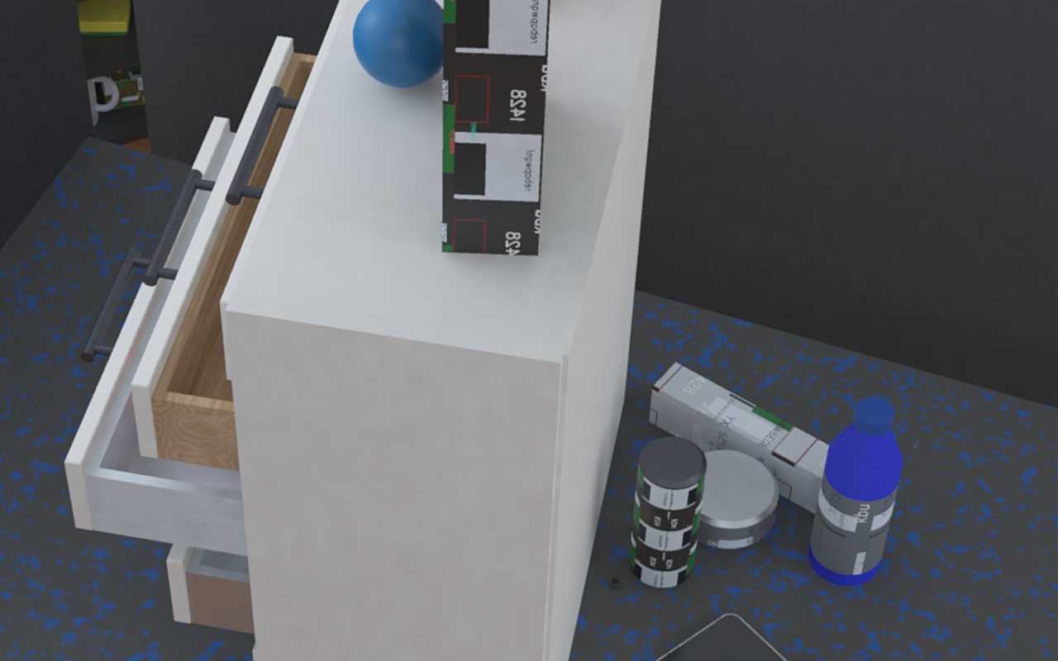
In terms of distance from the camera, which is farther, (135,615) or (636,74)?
(135,615)

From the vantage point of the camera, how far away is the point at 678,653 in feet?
5.926

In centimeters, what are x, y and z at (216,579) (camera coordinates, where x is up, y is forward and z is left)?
(-17.9, 164.5, 22.5)

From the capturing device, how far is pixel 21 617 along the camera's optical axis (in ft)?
5.971

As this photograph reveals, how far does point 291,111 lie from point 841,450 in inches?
19.67

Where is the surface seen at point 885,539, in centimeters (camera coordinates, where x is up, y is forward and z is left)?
(-17.0, 185.9, -29.0)

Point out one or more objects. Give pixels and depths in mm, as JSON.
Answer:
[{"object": "box", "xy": [740, 431], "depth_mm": 1918}, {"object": "can", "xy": [736, 500], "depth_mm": 1882}]

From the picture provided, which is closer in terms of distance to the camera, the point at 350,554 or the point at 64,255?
the point at 350,554

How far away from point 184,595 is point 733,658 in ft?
1.443

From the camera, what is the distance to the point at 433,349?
54.73 inches

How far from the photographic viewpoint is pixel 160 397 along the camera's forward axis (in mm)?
1514

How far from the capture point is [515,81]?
133.8 centimetres

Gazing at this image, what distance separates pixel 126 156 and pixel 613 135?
81.0cm

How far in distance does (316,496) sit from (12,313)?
0.639 m

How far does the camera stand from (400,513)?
1.509 meters

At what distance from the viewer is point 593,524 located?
1.849 metres

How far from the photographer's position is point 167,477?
166.1 cm

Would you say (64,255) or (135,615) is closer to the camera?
(135,615)
